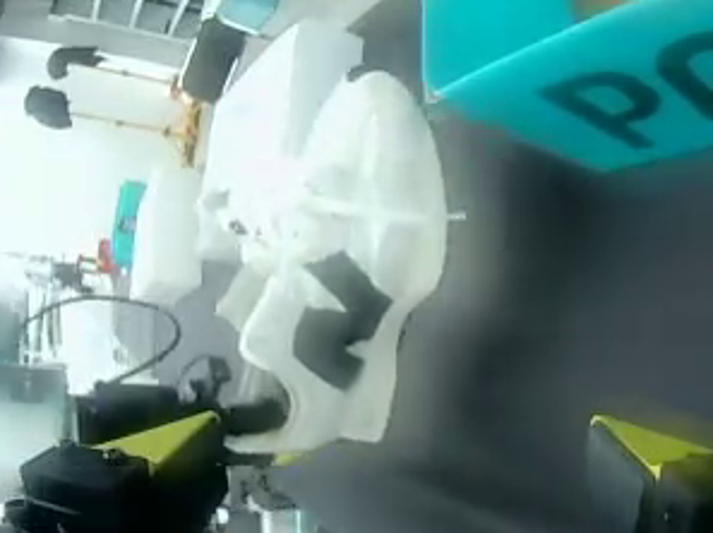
Query: How much is the distance from the surface at x=135, y=6 to the shoe at x=334, y=236? A rough figure will do.
Result: 5063 millimetres
Query: How much is the distance from the surface at x=58, y=270 to the surface at x=586, y=265? A rough figure will do.
Result: 1832 millimetres
Query: How much is the distance from the surface at x=284, y=8 to the surface at x=294, y=272? A rough figure will do.
Result: 3525 millimetres
Query: How much is the distance from the surface at x=87, y=56 to the surface at x=20, y=421? A rough figure will do.
Result: 5034 millimetres
Query: By how much does the camera's distance to the surface at x=87, y=56 exceed its distance to the shoe at x=334, y=236? A rough figure will do.
Result: 3815 millimetres
Query: how far away is the surface at x=586, y=265 from the camera in this shot
A rough figure will do.
Result: 327 millimetres
Query: Given the surface at x=135, y=6 and the surface at x=20, y=421, return the one closer to the camera.
Result: the surface at x=20, y=421
Query: Would you say the surface at x=294, y=272 or the surface at x=284, y=8 is farther from the camera?
Result: the surface at x=284, y=8
